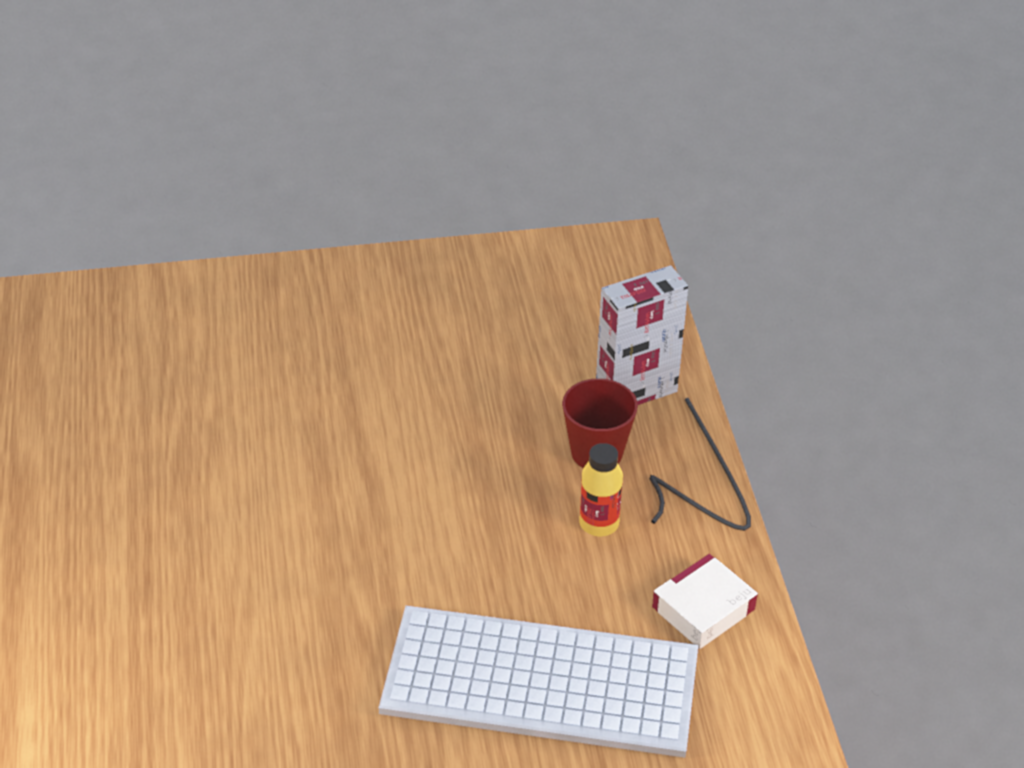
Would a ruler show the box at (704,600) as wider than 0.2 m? nope
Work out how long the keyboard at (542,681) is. ~0.30 m
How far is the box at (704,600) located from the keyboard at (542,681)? ~0.19 m
